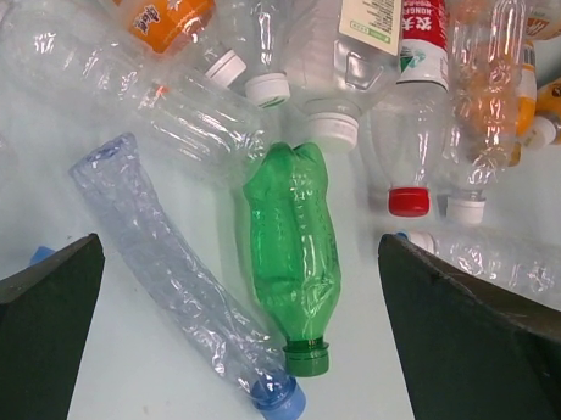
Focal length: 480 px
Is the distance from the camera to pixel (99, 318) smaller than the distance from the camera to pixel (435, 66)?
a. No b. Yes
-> b.
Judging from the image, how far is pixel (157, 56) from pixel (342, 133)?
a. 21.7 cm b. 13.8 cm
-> b.
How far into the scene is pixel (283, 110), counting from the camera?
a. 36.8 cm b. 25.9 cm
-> a.
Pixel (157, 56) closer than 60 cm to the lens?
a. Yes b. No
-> a.
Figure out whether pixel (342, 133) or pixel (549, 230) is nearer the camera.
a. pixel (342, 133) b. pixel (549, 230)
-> a.
